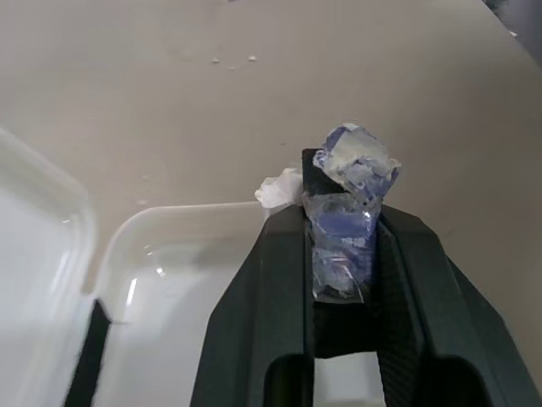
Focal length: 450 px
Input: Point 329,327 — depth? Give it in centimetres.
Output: It's 7.9 cm away.
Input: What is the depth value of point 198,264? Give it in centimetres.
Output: Roughly 15.1 cm from the viewpoint.
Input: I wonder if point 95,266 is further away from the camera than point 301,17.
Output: No.
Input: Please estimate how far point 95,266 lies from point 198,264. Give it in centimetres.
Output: They're about 3.5 cm apart.
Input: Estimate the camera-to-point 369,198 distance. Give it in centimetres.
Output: Maybe 8.4 cm.
